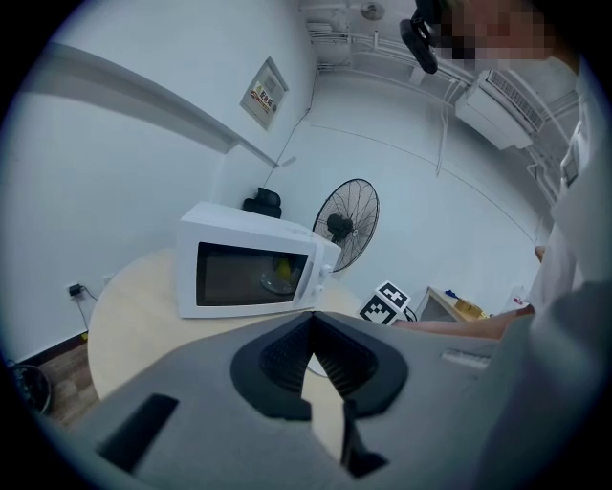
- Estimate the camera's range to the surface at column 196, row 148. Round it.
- 0.8 m.
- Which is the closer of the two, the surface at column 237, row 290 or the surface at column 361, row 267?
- The surface at column 237, row 290.
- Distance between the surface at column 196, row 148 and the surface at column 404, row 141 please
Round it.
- 2.0 m.
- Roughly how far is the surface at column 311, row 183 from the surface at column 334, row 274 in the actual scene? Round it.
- 1.1 m.
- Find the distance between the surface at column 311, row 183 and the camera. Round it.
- 1.6 m.
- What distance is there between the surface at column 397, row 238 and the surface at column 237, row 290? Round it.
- 1.7 m.
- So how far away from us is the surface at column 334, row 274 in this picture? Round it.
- 1.7 m.
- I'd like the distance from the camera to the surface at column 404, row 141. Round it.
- 1.3 m.
